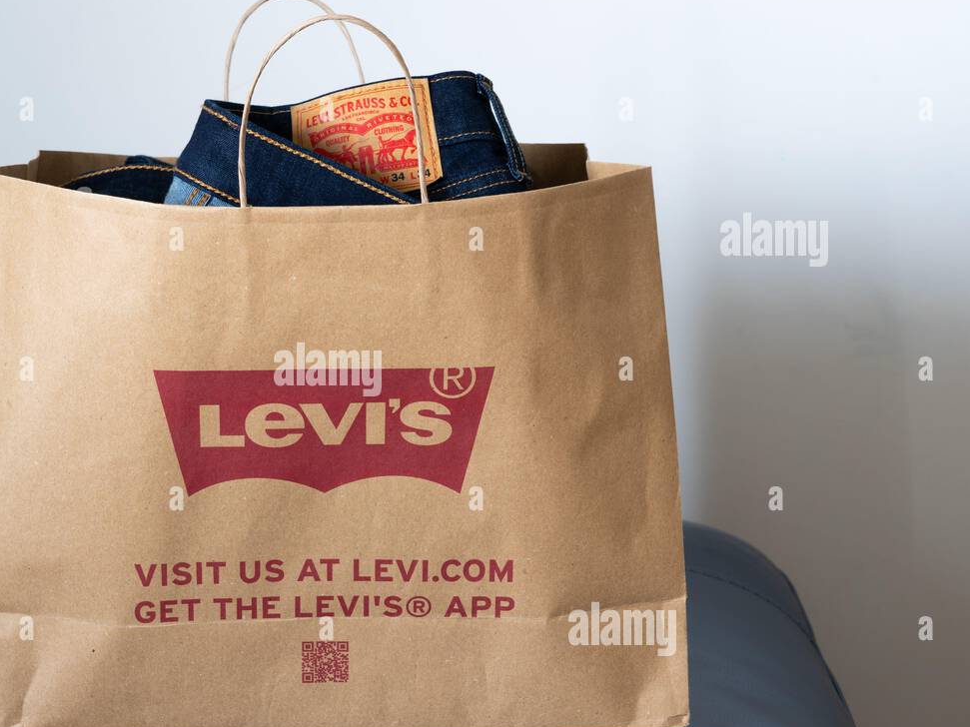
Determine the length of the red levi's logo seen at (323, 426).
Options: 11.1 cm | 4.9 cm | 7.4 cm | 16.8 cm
16.8 cm
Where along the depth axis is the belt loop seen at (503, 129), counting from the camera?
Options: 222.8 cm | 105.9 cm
105.9 cm
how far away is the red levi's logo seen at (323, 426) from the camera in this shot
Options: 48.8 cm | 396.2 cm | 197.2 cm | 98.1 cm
98.1 cm
